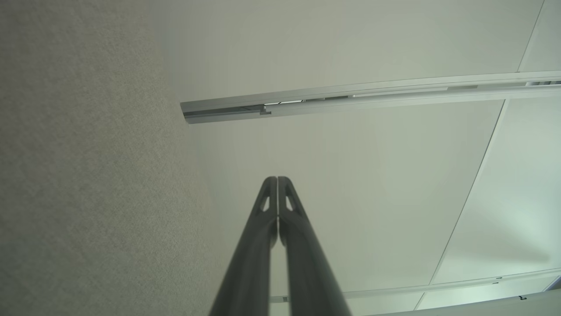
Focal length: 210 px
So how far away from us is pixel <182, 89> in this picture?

60.9 cm

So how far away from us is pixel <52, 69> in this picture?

13.6 cm

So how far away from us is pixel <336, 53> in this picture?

57.7 cm

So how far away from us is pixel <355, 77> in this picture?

61.0 cm

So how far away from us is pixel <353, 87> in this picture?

62.3 cm

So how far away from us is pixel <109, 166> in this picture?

17.9 cm

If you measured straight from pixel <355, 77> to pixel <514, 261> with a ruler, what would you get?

132.1 cm

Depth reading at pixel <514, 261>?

104.9 cm

